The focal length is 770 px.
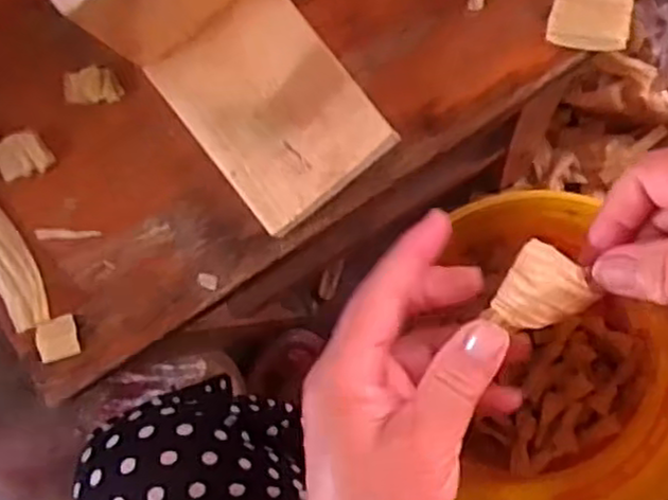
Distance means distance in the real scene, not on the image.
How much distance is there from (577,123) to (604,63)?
3.30 inches

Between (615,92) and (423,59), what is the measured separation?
1.308 ft

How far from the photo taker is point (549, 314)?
0.931 feet

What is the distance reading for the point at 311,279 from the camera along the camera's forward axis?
0.631 meters

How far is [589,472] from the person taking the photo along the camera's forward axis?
64.5 cm

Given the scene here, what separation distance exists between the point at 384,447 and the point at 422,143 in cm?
16.1

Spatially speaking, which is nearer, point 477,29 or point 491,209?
point 477,29

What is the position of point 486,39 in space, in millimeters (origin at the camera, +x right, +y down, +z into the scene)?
(73, -101, 370)

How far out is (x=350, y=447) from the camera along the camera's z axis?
0.277m

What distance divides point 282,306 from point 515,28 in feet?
1.065

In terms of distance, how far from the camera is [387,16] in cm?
38.7

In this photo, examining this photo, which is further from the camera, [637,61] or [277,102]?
[637,61]

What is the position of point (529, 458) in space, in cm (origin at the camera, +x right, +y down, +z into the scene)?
(17.9, 19.1, 68.4)

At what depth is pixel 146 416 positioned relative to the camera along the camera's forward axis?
39.4 centimetres

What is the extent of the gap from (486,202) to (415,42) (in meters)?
0.210

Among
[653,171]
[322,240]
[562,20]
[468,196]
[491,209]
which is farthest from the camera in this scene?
[468,196]

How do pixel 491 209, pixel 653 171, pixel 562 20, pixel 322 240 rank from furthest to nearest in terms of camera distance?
pixel 322 240 → pixel 491 209 → pixel 562 20 → pixel 653 171

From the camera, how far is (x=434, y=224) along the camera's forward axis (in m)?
0.311

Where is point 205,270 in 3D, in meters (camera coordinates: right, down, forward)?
(-0.064, 0.011, 0.394)

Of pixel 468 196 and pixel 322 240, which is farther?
pixel 468 196

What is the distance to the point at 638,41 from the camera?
0.690 metres

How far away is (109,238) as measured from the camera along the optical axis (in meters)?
0.408

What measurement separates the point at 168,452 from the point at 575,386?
0.427 meters
